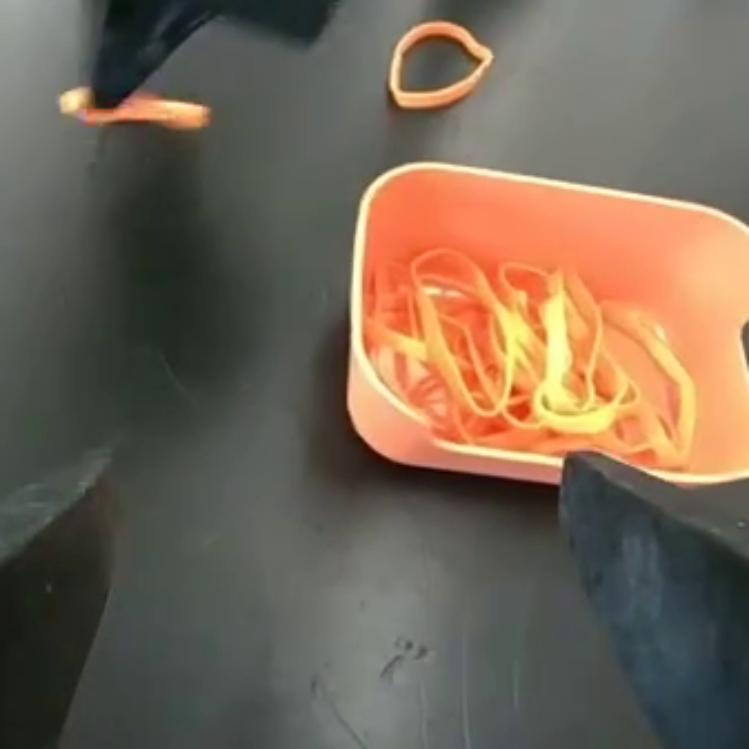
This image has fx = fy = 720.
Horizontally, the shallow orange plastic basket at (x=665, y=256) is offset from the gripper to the right.
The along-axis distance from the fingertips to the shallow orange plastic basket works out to 177 millimetres.
